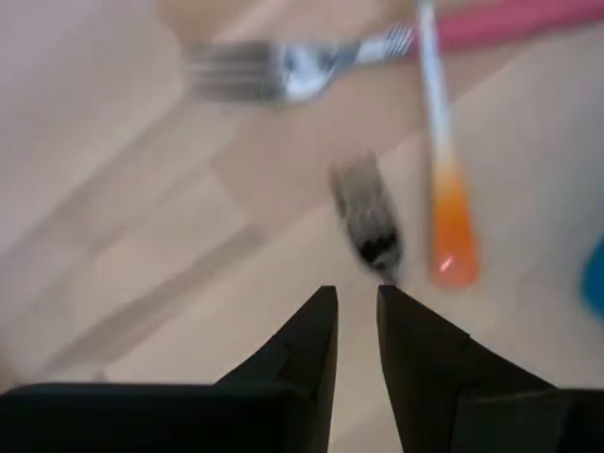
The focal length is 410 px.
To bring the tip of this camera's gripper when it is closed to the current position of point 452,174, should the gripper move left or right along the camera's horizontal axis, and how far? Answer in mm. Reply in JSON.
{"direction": "right", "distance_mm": 52}

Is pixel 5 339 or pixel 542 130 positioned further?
pixel 5 339

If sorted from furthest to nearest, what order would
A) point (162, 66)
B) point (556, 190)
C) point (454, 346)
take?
point (162, 66)
point (556, 190)
point (454, 346)

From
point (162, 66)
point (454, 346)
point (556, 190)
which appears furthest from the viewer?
point (162, 66)

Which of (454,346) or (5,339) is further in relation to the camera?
(5,339)

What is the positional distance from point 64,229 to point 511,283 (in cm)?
21.6

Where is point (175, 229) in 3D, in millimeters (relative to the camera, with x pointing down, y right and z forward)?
(2, -61, 199)

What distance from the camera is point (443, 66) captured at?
7.25 inches

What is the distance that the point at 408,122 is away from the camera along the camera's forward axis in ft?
0.611

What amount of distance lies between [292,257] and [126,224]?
8.3cm

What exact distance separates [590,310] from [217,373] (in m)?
0.176

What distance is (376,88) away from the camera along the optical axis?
7.39 inches

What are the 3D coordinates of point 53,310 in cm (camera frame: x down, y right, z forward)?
(4.2, -12.4, 20.7)

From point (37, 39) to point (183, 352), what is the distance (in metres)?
0.171

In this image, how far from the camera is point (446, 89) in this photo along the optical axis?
0.184 m

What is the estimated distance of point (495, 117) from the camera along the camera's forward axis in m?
0.182

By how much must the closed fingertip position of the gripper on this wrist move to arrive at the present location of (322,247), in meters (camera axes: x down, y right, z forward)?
(-0.011, -0.004, 0.082)

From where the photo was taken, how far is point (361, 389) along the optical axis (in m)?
0.190

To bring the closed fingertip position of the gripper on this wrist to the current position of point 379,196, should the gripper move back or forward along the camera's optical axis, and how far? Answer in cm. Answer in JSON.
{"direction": "forward", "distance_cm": 7.9}

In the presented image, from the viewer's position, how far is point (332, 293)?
97mm

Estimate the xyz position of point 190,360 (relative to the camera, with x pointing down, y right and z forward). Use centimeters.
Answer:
(6.5, -5.4, 19.9)

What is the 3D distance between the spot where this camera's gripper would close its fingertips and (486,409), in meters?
0.060

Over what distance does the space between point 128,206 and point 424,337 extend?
0.558 feet

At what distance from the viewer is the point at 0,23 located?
0.682ft

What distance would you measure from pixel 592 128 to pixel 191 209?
18.8 cm

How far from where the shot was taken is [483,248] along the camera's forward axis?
0.183m

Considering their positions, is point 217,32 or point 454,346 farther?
point 217,32
